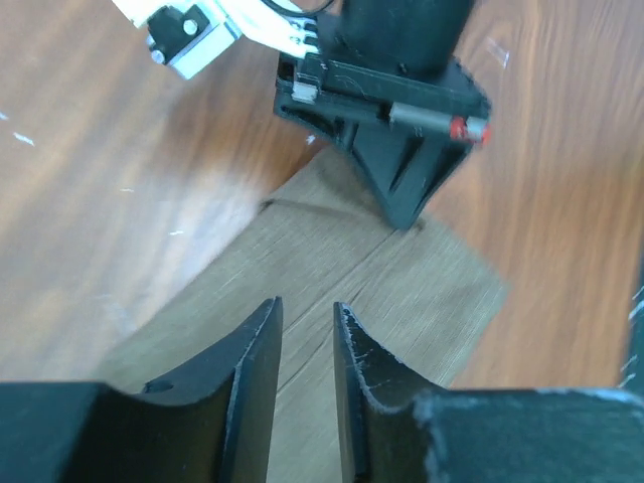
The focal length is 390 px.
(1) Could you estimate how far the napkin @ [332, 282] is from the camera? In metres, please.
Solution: 0.251
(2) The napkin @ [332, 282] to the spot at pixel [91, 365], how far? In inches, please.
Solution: 5.7
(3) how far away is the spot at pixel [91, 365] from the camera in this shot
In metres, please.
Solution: 0.210
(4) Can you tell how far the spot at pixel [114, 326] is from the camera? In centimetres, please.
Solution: 21.6
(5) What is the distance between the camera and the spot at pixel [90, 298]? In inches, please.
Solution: 8.5
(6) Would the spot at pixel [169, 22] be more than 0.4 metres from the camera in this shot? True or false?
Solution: False.
